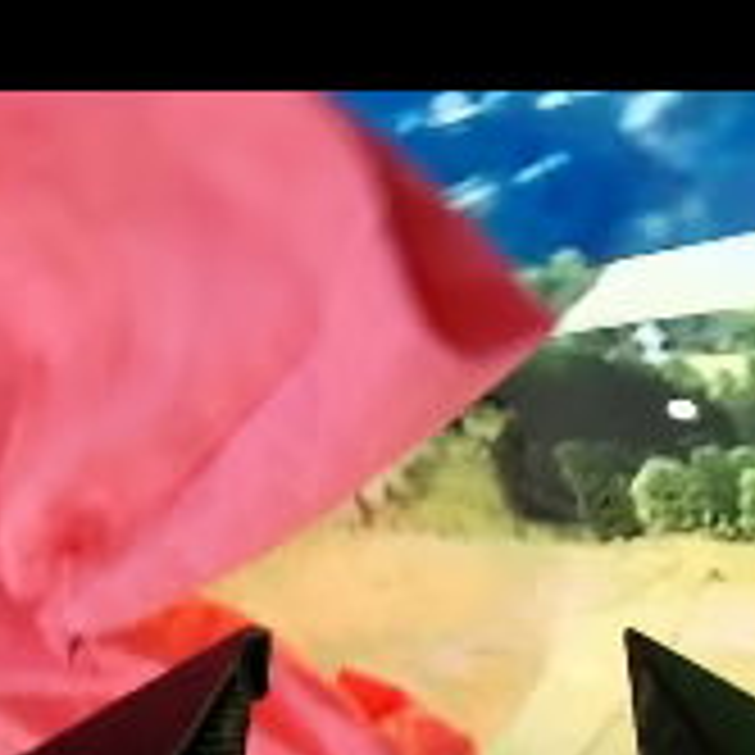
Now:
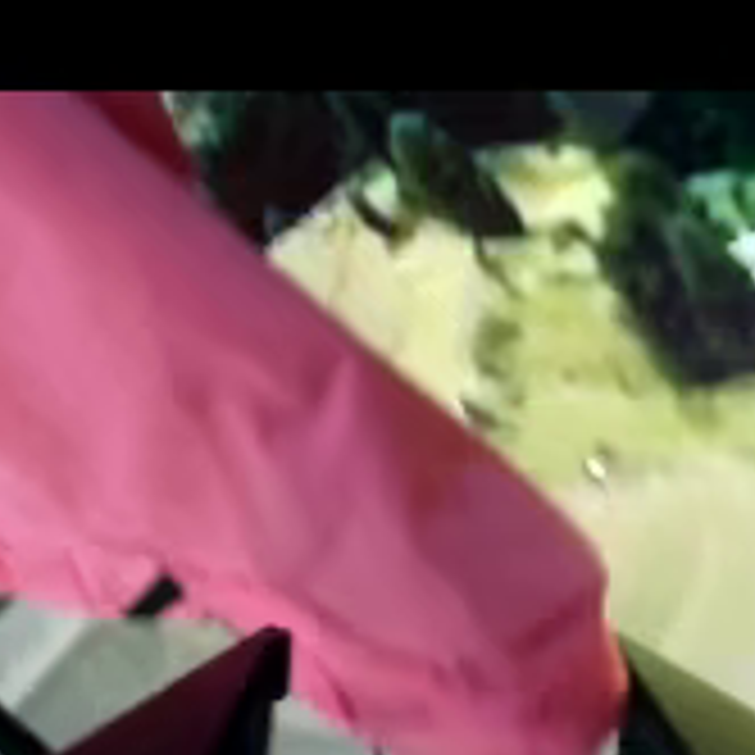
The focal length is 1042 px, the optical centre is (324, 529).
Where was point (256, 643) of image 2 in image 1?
on the gripper
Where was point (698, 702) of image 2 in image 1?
on the gripper
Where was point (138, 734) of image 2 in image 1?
on the gripper
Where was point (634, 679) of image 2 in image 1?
on the gripper
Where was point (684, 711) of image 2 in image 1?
on the gripper
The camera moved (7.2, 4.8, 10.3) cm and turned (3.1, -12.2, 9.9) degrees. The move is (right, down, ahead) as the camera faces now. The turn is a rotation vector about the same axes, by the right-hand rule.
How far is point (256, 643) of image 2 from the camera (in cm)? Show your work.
Match in image 1: it moves with the camera, so can't triangulate
Depth ≈ 15.9 cm
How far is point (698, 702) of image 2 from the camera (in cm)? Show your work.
Match in image 1: it moves with the camera, so can't triangulate
Depth ≈ 13.9 cm
